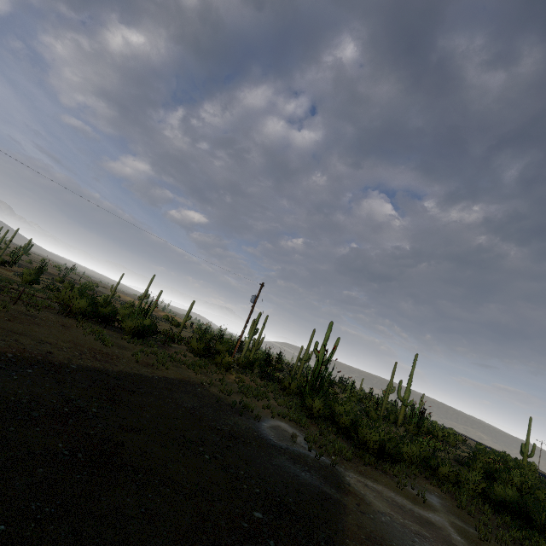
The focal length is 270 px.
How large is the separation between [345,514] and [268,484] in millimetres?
2229

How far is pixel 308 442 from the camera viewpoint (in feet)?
40.5

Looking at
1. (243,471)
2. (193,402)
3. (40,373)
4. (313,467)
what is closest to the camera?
(243,471)

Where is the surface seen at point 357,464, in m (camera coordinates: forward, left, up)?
(12.44, -3.83, -8.73)

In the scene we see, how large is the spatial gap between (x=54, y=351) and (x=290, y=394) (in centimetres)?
1823

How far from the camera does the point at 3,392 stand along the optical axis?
19.2 feet

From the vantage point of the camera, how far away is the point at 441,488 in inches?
542

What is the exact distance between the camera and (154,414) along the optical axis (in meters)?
8.22

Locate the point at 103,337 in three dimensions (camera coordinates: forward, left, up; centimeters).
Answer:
(1472, 913, -347)

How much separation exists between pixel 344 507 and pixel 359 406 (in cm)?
3978

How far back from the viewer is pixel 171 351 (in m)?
21.4

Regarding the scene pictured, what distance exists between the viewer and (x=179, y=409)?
943 cm

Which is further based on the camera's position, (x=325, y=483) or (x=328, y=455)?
(x=328, y=455)

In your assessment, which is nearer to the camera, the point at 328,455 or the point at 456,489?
the point at 328,455

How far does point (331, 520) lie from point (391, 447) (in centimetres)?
851

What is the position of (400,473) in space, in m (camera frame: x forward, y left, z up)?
(12.99, -6.07, -9.52)

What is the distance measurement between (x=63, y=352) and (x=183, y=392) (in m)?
4.93

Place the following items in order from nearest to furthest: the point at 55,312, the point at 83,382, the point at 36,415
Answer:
the point at 36,415 < the point at 83,382 < the point at 55,312

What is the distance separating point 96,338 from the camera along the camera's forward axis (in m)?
14.3

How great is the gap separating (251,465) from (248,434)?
2503 millimetres

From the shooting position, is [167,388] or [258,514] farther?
[167,388]

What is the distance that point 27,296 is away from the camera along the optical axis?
18469 millimetres

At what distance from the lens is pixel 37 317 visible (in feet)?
45.6
